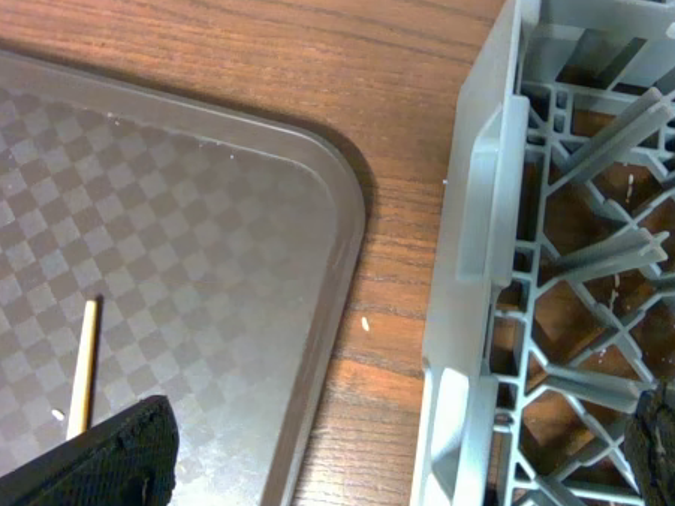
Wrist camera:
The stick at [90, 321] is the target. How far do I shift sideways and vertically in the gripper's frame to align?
It's 15 centimeters to the left and 6 centimeters down.

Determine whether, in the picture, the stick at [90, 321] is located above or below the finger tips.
In the picture, the stick at [90, 321] is above the finger tips.

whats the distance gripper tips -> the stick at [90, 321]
It measures 21 centimeters.

